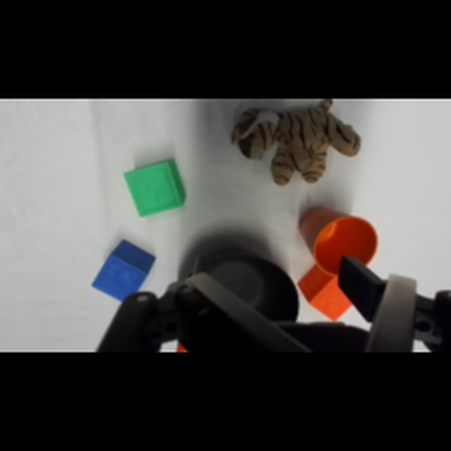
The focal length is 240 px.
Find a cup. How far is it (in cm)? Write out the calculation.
Pixel: (331, 236)
Edge pixels: (308, 302), (348, 216)
Size in the image = √((348 - 308)² + (302 - 216)²) = 95 px
Real size ≈ 13.6 cm
Distance = focal length × real size / size in the image = 240 × 13.6 / 95 = 34.4 cm
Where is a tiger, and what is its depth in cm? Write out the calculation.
Pixel: (305, 139)
Edge pixels: (241, 151), (357, 135)
Size in the image = √((357 - 241)² + (151 - 135)²) = 117 px
Real size ≈ 12.7 cm
Distance = focal length × real size / size in the image = 240 × 12.7 / 117 = 26.1 cm
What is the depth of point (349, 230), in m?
0.34
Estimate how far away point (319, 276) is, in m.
0.37
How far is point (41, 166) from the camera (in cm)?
32.6
